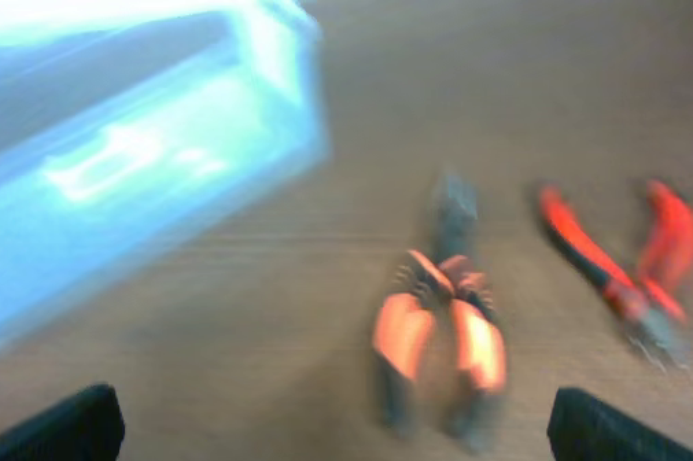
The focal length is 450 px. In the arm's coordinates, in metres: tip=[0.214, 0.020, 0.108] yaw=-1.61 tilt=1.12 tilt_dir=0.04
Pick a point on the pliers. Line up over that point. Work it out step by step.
Pliers: pixel (642, 301)
Spot straight below the gripper: below the image
Error right in the image ≈ 0.129 m
Error up in the image ≈ 0.080 m
Image right, in the arm's axes = (cos(yaw), sin(yaw)) = (cos(-1.61), sin(-1.61)) = (-0.039, -0.999)
Image up, in the arm's axes = (-sin(yaw), cos(yaw)) = (0.999, -0.039)
Move = error right × image right + error up × image up = 0.129 × (-0.039, -0.999) + 0.080 × (0.999, -0.039) = (0.075, -0.132) m
New position = tip + move = (0.214, 0.020) + (0.075, -0.132) = (0.289, -0.112) m
Distance to move = √(0.075² + (-0.132)²) = 0.152 m
Lined up to begin with (within 0.02 m)? 0.152 ≥ 0.02, so no
